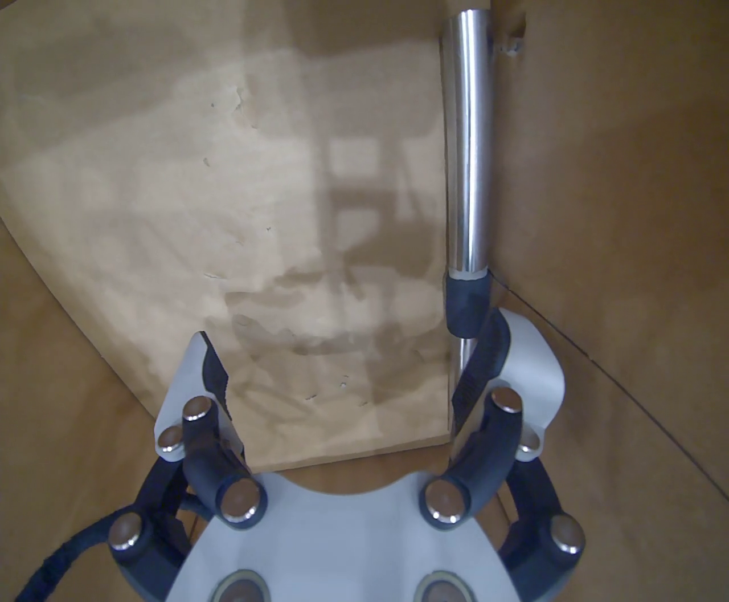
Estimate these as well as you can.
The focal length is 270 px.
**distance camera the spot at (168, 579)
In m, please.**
Close to 0.062 metres.

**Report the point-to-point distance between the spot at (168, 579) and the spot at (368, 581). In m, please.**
Looks like 0.049 metres.

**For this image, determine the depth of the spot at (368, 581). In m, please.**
0.052 metres from the camera.

